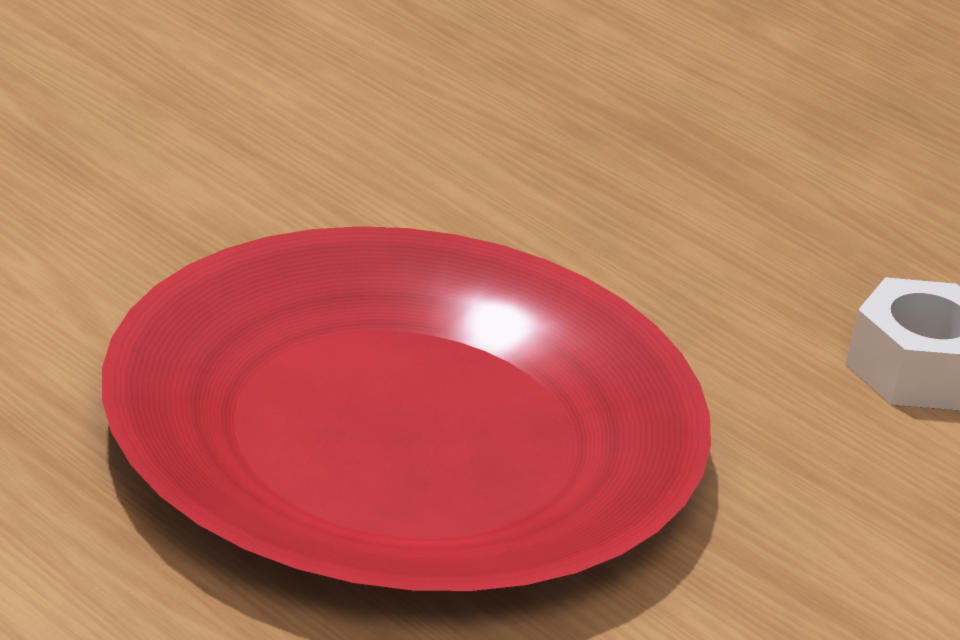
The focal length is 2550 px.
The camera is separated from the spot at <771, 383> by 763 mm.
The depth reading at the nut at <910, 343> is 752 mm.
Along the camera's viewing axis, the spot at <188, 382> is 711 mm out.
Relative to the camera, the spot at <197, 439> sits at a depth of 691 mm.
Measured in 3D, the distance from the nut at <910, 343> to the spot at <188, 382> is 212 mm.
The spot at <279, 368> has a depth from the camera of 733 mm.
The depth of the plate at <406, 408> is 724 mm.
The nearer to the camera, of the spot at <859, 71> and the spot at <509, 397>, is the spot at <509, 397>.
